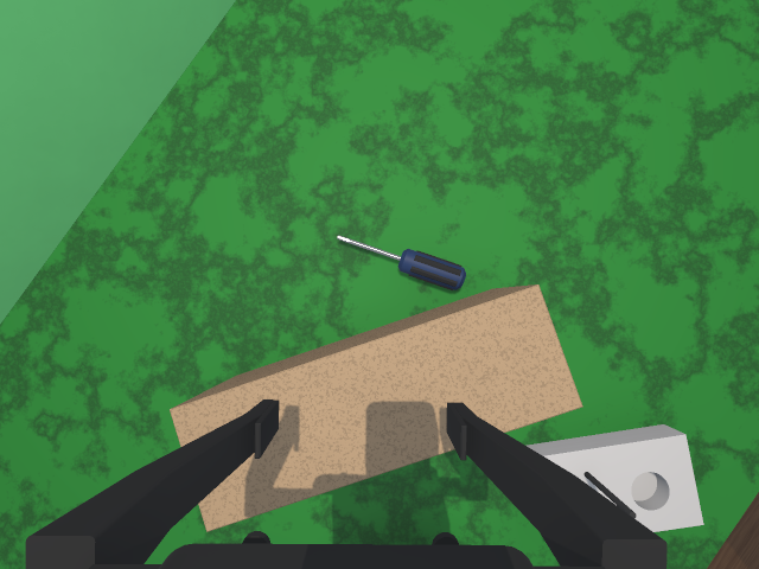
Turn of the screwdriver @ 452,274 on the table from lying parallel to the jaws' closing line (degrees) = 18 deg
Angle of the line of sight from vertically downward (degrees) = 3 deg
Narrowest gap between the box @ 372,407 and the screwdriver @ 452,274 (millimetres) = 9 millimeters
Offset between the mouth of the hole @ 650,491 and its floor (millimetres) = 12 millimeters
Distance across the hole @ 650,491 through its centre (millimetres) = 27 millimeters
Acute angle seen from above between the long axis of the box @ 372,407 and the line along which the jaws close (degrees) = 20 deg
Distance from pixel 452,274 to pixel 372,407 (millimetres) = 119 millimeters
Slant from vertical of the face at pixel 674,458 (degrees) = 90 deg
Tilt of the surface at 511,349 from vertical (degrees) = 90 deg
